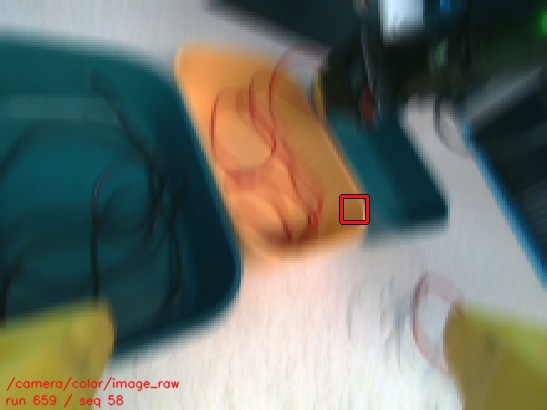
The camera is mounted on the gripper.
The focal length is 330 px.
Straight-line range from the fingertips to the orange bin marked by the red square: 28 centimeters.
